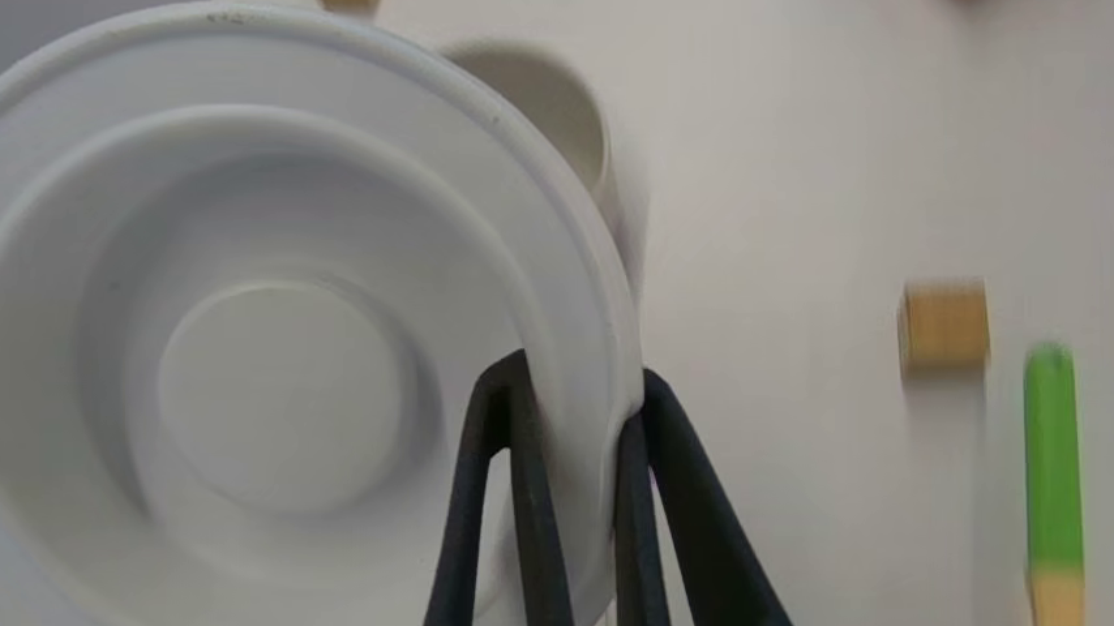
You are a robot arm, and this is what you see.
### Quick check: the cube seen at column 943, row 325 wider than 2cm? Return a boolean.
true

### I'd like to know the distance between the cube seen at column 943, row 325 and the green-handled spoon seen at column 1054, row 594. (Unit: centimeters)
10.0cm

